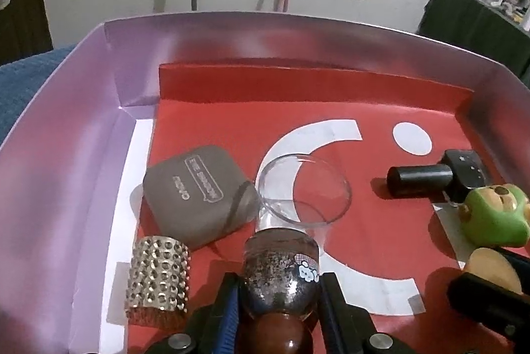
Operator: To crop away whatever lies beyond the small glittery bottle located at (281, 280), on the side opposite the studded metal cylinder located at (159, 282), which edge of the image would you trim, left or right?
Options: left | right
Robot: right
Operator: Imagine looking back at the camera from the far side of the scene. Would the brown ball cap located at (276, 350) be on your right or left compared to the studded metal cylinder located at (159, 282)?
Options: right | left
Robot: left
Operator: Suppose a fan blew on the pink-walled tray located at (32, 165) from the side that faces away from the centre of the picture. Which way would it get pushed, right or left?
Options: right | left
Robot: right
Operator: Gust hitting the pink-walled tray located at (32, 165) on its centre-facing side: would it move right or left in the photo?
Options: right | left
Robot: left
